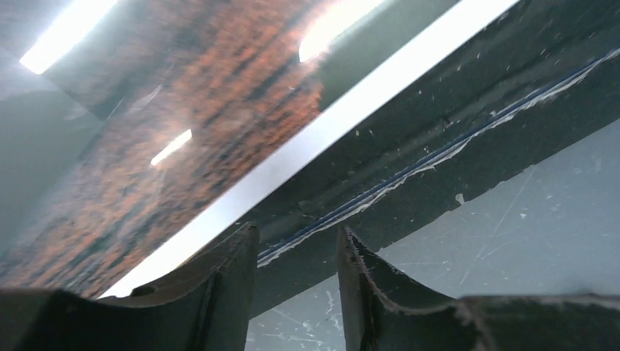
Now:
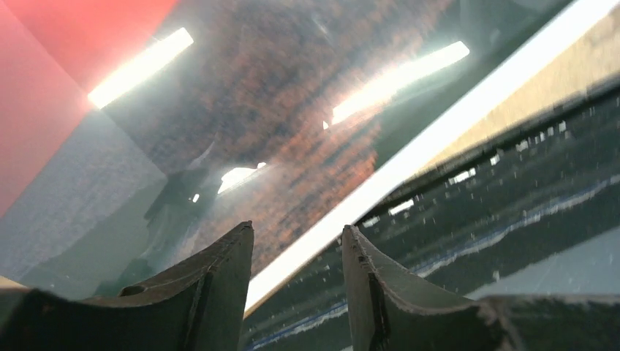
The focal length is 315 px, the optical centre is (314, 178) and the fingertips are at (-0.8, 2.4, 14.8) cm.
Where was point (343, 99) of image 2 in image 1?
out of view
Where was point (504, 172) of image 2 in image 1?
[462, 54]
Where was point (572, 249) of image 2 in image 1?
[552, 156]
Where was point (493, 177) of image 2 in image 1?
[448, 63]
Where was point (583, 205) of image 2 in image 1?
[568, 95]
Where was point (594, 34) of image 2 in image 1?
out of view
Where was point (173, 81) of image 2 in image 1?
out of view
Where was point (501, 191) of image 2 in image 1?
[459, 83]
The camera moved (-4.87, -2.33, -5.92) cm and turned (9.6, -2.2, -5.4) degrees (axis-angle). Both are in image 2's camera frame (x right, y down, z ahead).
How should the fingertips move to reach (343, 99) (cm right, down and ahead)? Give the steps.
In image 1: out of view, so can't triangulate
Depth by eye ~ 17.2 cm
Right of the camera = (x - centre x) * depth / focal length = (343 - 314) * 17.2 / 315 = 1.6 cm
Down from the camera = (y - centre y) * depth / focal length = (99 - 178) * 17.2 / 315 = -4.3 cm
Offset = (right, down, depth) - fingertips = (1.6, -4.3, 17.2) - (-0.8, 2.4, 14.8) = (2.4, -6.7, 2.4) cm
Between the fingers? no
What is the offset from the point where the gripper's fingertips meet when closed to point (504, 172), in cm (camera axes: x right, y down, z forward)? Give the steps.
In image 1: (462, 54)
Lens distortion: small
Corrected for the turn = (462, 54) rotated by (-9.6, 2.2, 5.4) degrees = (478, 124)
Disparity in y = 124 - 172 = -48 px
Pixels from centre = 124 - 178 = -54 px
Depth = (focal length * move down - pixels from centre * move ahead) / disparity = (315 * (-2.33) - (-54) * (-5.92)) / (-48) = (-733.95 - 319.68) / (-48) = -1053.63 / (-48) = 22.0 cm
Right of the camera = (x - centre x) * depth / focal length = (504 - 314) * 22.0 / 315 = 13.3 cm
Down from the camera = (y - centre y) * depth / focal length = (172 - 178) * 22.0 / 315 = -0.4 cm
Offset = (right, down, depth) - fingertips = (13.3, -0.4, 22.0) - (-0.8, 2.4, 14.8) = (14.1, -2.8, 7.2) cm
Between the fingers? no
